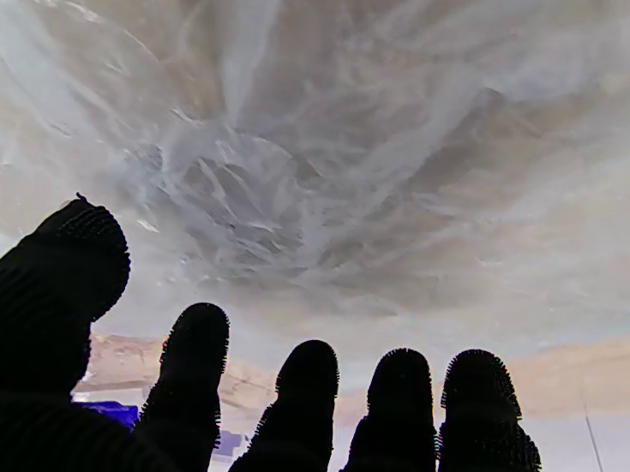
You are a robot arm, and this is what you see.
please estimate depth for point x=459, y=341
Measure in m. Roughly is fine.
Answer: Somewhere near 0.25 meters.
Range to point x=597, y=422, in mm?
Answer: Looks like 407 millimeters.
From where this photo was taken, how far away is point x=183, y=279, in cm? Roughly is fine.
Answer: The camera is 20 centimeters from point x=183, y=279.
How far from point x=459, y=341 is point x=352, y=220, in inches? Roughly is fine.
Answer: About 5 inches apart.
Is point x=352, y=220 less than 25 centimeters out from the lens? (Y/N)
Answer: Y
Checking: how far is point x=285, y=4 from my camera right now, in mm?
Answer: It's about 86 millimeters away.
